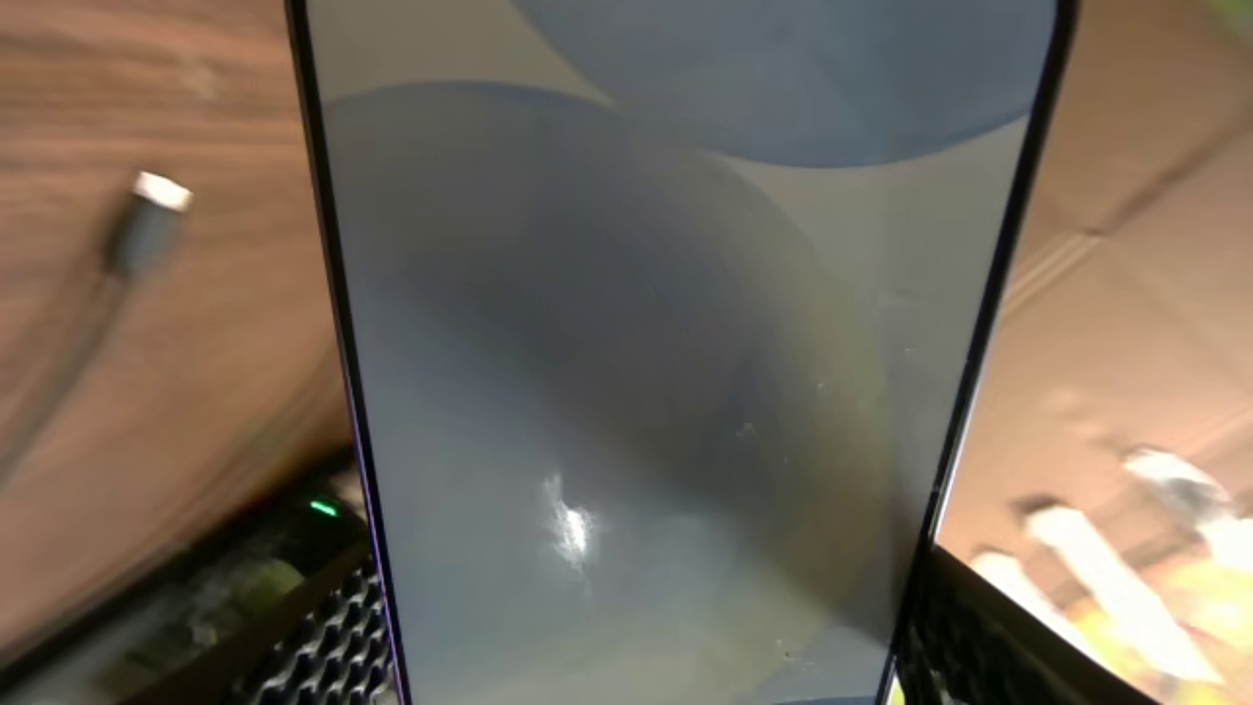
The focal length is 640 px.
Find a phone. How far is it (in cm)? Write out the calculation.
Location: (672, 202)
Endpoints: (341, 352), (981, 352)
Size in the image = 981 - 341 = 640 px
Physical size ≈ 7.5 cm
Distance from the camera = focal length × physical size / size in the image = 640 × 7.5 / 640 = 7.5 cm
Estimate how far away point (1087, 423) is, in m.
0.841
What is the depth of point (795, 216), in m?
0.070
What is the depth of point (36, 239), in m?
0.161
